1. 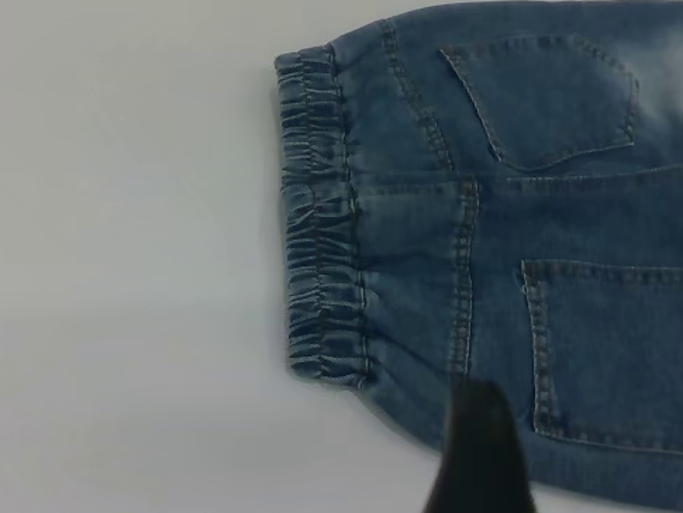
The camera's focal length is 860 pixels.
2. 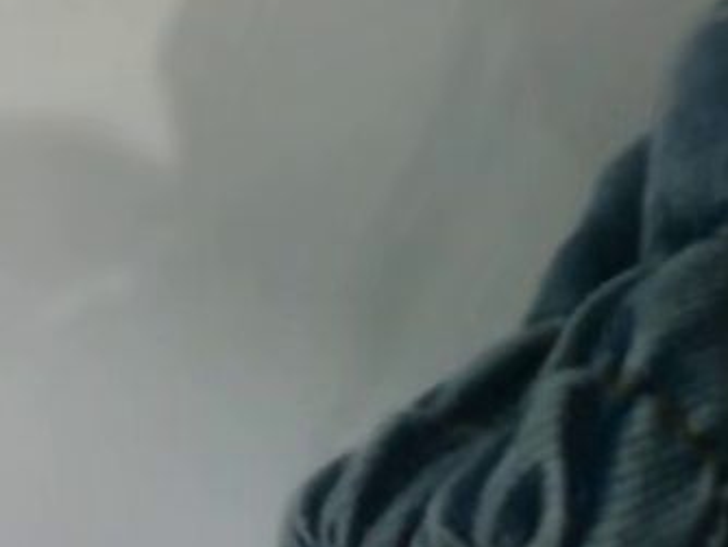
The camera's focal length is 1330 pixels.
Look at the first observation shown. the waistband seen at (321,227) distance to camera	53.2 cm.
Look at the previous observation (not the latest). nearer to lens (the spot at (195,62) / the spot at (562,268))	The spot at (562,268).
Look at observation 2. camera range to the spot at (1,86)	25.5 cm.
